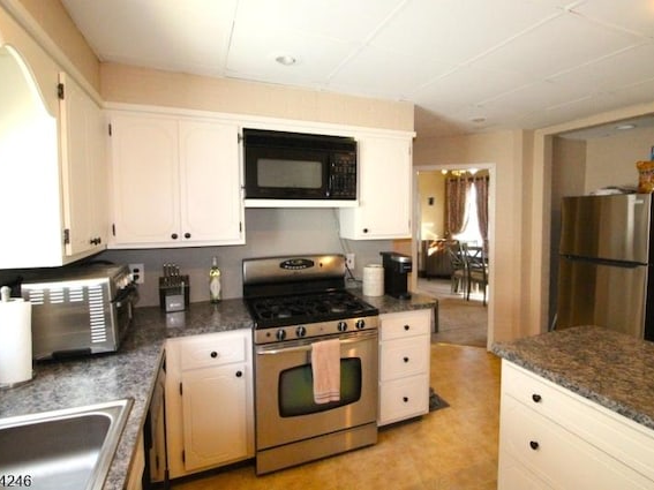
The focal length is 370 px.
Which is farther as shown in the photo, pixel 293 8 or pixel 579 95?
pixel 579 95

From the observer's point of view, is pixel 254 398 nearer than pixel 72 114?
No

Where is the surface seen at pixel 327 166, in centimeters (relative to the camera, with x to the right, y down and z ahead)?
(0, -53, 250)

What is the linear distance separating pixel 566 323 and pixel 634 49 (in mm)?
2442

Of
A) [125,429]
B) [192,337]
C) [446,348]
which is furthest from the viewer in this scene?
[446,348]

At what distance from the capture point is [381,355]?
2.41 metres

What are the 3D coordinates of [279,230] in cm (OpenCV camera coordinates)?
(-35, -11, 273)

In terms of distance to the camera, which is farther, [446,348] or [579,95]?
[446,348]

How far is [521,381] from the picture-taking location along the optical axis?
4.99 ft

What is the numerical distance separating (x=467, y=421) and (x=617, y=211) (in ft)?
6.83

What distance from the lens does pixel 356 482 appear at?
2.07 meters

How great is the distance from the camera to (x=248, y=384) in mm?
2124

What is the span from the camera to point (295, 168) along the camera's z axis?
244 cm

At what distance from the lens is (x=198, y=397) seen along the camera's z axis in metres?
2.04

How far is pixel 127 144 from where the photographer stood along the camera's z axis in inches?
83.5

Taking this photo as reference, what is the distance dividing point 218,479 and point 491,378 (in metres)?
2.45

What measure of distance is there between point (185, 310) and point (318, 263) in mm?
958

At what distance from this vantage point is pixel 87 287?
160 cm

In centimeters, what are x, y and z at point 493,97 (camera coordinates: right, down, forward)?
(123, -109, 267)

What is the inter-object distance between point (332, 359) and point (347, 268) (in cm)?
94

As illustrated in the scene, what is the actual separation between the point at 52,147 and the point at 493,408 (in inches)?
125

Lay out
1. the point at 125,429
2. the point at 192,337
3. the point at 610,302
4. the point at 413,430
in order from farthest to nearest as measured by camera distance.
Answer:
the point at 610,302, the point at 413,430, the point at 192,337, the point at 125,429

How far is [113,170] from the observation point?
2.10m
